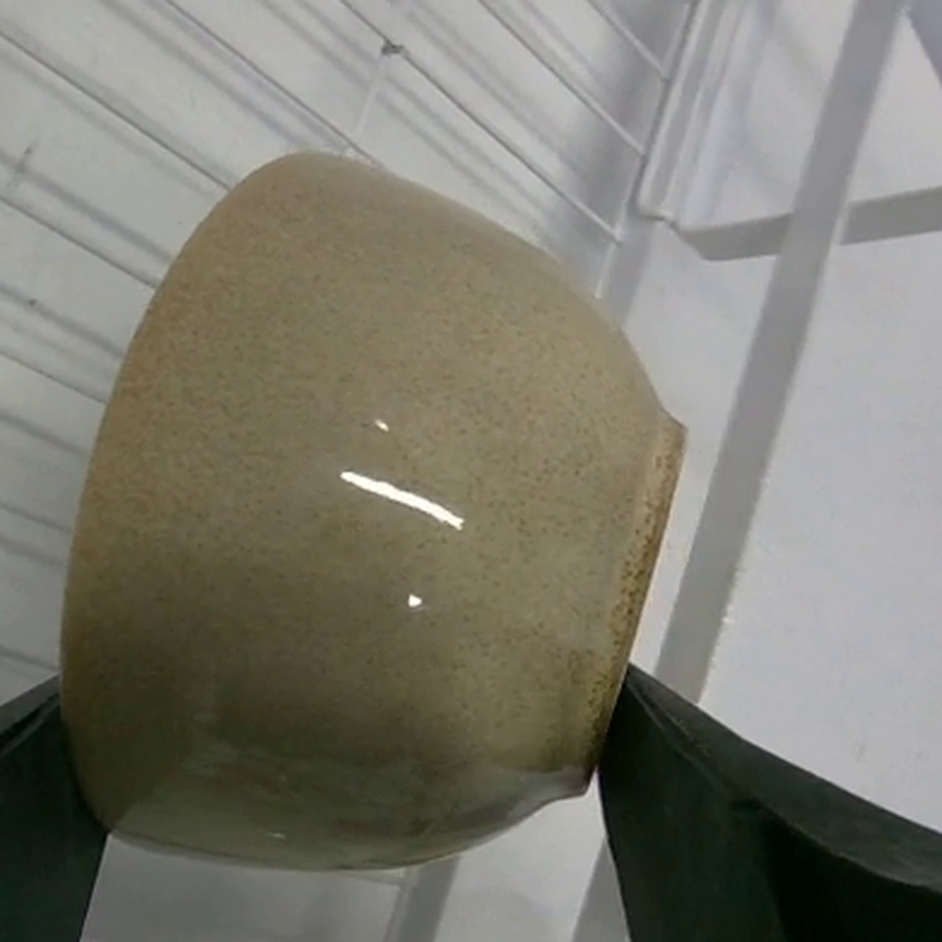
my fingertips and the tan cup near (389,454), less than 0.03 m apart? No
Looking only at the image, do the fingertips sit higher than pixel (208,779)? Yes
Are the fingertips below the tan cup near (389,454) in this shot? Yes
